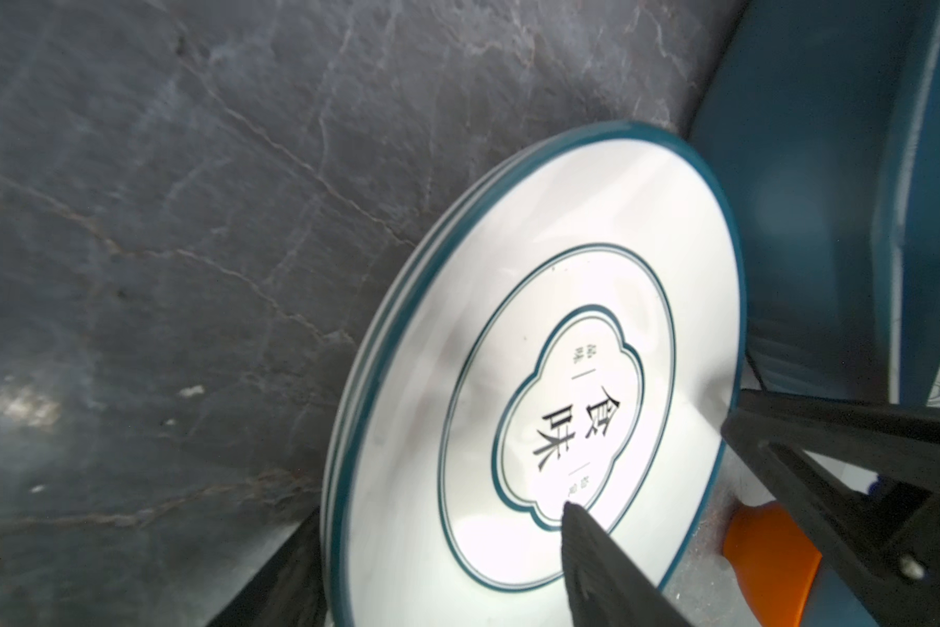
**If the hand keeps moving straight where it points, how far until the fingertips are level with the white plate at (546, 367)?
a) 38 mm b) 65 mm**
a)

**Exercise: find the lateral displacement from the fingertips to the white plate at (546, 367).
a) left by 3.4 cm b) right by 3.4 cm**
b)

